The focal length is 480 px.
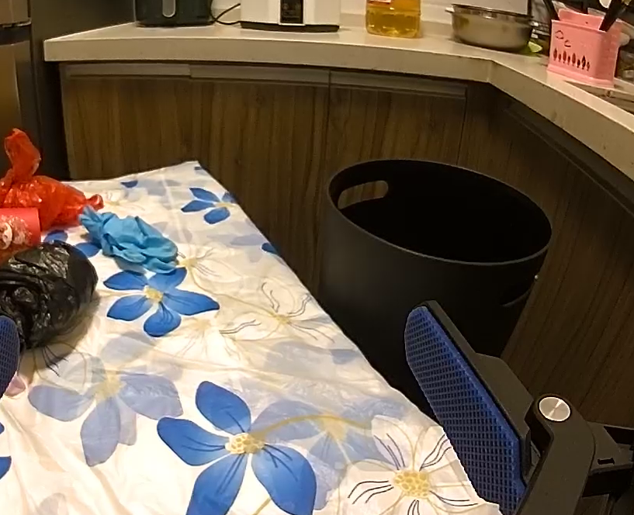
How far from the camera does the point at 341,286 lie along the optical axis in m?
0.41

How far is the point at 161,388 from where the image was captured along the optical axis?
0.30 metres

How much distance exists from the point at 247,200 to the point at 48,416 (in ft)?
2.69

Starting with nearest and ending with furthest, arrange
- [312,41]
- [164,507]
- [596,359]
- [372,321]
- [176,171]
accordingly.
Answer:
[164,507]
[372,321]
[596,359]
[176,171]
[312,41]

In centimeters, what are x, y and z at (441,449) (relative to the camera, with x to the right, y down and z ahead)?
(8.5, 12.5, 28.2)

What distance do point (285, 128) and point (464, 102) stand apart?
1.269ft

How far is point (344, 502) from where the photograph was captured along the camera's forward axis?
0.806ft

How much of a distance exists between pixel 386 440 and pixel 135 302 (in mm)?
224

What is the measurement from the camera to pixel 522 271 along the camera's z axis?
0.35 m

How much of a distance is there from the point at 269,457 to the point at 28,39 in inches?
37.62

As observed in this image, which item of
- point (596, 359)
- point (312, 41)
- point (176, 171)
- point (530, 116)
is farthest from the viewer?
point (312, 41)

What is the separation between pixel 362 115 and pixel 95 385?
797mm

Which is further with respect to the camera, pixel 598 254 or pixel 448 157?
pixel 448 157

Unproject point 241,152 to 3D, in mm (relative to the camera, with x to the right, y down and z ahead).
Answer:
(-159, -225, 985)

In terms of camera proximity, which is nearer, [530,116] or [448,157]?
[530,116]

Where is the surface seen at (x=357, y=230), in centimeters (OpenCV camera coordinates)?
(3.2, -2.0, 36.9)

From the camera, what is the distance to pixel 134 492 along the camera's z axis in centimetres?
23.2

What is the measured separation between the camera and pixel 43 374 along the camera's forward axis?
282mm

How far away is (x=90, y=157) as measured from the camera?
996 millimetres

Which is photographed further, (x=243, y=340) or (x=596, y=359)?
(x=596, y=359)

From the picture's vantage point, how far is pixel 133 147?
3.219ft

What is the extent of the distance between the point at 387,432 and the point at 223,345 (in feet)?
0.44

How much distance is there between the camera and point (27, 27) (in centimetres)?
75.8
